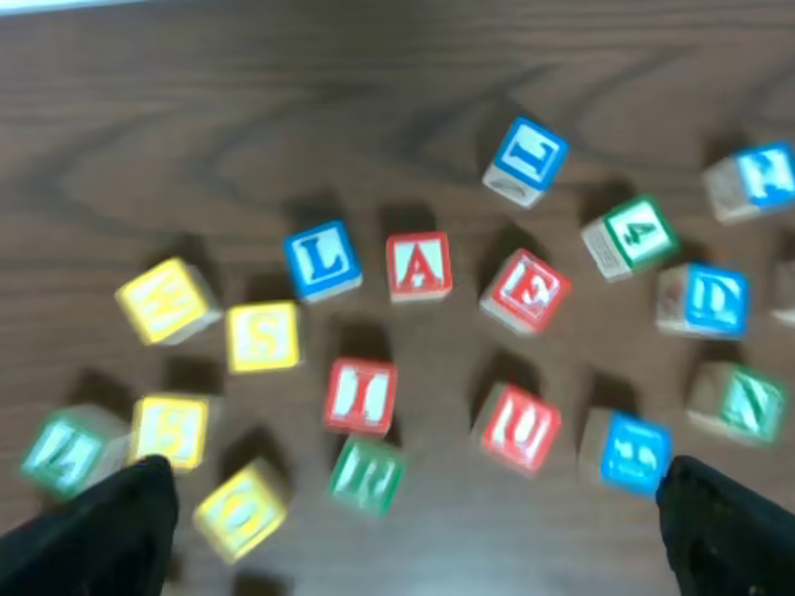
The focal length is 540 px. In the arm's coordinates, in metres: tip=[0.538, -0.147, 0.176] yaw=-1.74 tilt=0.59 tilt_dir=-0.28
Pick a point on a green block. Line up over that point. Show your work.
Green block: pixel (370, 466)
Spot straight below the gripper: (386, 415)
Gap right in the picture ≈ -0.007 m
Gap up in the picture ≈ -0.024 m
Picture right, in the arm's axes = (cos(yaw), sin(yaw)) = (cos(-1.74), sin(-1.74)) = (-0.168, -0.986)
Picture up, in the arm's axes = (-sin(yaw), cos(yaw)) = (0.986, -0.168)
Move = gap right × picture right + gap up × picture up = -0.007 × (-0.168, -0.986) + (-0.024) × (0.986, -0.168) = (-0.022, 0.011) m
Target = tip + move = (0.538, -0.147) + (-0.022, 0.011) = (0.516, -0.136) m
Distance to move = √((-0.022)² + 0.011²) = 0.025 m
Lined up already (within 0.02 m)? 0.025 ≥ 0.02, so no
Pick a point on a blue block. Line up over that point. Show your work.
Blue block: pixel (322, 262)
Spot straight below the gripper: (386, 415)
Gap right in the picture ≈ -0.031 m
Gap up in the picture ≈ 0.071 m
Picture right, in the arm's axes = (cos(yaw), sin(yaw)) = (cos(-1.74), sin(-1.74)) = (-0.168, -0.986)
Picture up, in the arm's axes = (-sin(yaw), cos(yaw)) = (0.986, -0.168)
Move = gap right × picture right + gap up × picture up = -0.031 × (-0.168, -0.986) + 0.071 × (0.986, -0.168) = (0.075, 0.019) m
Target = tip + move = (0.538, -0.147) + (0.075, 0.019) = (0.613, -0.128) m
Distance to move = √(0.075² + 0.019²) = 0.077 m
Lined up already (within 0.02 m)? 0.077 ≥ 0.02, so no
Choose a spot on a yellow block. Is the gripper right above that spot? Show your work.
Yellow block: pixel (264, 323)
Spot straight below the gripper: (386, 415)
Gap right in the picture ≈ -0.058 m
Gap up in the picture ≈ 0.042 m
Picture right, in the arm's axes = (cos(yaw), sin(yaw)) = (cos(-1.74), sin(-1.74)) = (-0.168, -0.986)
Picture up, in the arm's axes = (-sin(yaw), cos(yaw)) = (0.986, -0.168)
Move = gap right × picture right + gap up × picture up = -0.058 × (-0.168, -0.986) + 0.042 × (0.986, -0.168) = (0.051, 0.050) m
Target = tip + move = (0.538, -0.147) + (0.051, 0.050) = (0.589, -0.097) m
Distance to move = √(0.051² + 0.050²) = 0.071 m
Lined up (within 0.02 m)? 0.071 ≥ 0.02, so no
